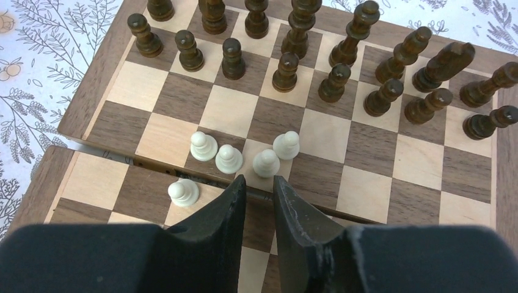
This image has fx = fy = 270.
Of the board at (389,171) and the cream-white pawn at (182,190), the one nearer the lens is the cream-white pawn.
